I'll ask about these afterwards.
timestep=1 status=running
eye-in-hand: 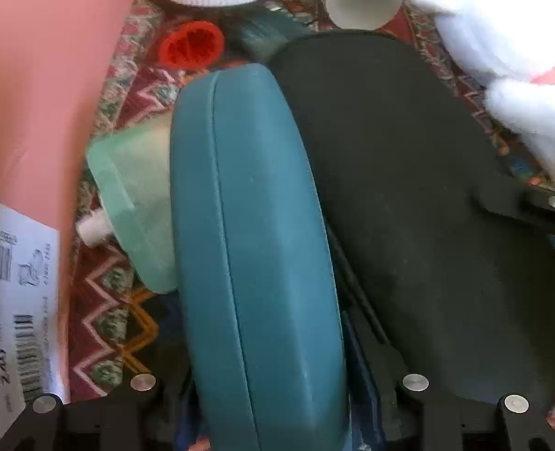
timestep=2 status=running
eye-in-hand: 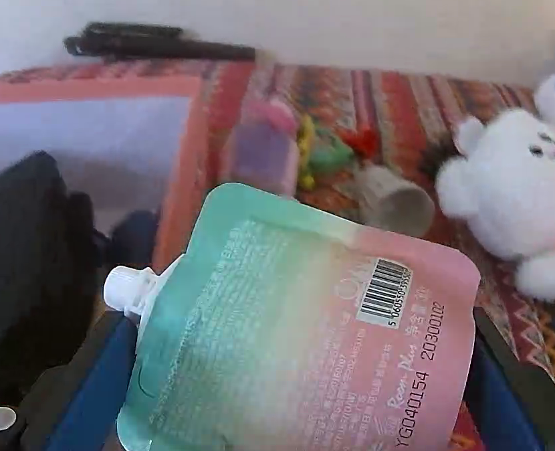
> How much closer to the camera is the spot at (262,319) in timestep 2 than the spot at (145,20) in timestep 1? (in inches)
2.4 inches
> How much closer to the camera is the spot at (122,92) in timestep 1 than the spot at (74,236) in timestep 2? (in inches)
3.9 inches
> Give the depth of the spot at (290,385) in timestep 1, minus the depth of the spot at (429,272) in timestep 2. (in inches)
-1.3 inches
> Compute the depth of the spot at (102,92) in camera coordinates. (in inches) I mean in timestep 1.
5.1 inches
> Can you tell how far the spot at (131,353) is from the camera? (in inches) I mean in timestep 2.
3.8 inches
